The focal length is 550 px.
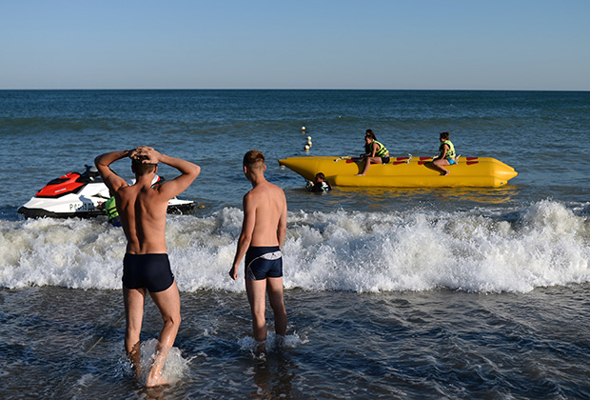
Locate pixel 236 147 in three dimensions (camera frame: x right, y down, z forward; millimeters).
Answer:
(-2610, -2355, 24641)

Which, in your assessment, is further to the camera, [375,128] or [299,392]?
[375,128]

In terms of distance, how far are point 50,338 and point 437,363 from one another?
367cm

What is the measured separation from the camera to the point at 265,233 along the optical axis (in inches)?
176

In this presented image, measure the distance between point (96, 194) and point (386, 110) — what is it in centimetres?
5178

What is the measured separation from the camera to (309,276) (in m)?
7.11

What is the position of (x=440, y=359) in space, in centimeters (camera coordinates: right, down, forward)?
(126, 138, 480)

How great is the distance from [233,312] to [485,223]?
5.02 metres

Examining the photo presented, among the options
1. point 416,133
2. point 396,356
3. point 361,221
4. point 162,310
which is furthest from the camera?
point 416,133

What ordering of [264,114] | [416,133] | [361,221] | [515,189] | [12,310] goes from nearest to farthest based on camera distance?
[12,310] < [361,221] < [515,189] < [416,133] < [264,114]

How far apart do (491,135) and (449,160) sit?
53.3 feet

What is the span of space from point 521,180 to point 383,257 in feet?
33.8

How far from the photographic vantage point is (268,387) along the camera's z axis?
439 cm

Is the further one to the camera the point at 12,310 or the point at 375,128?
the point at 375,128

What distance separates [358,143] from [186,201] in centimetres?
1747

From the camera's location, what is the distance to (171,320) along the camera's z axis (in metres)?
4.15

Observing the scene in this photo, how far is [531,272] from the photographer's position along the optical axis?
284 inches

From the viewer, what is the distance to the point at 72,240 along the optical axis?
28.2 ft

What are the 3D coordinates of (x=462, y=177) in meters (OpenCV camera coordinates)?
(4.47, -0.59, 14.70)

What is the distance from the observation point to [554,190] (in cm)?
1445

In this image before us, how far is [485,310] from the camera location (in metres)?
6.05

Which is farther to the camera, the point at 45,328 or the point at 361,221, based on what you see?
the point at 361,221

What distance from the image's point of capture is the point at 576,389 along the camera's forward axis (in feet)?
14.0
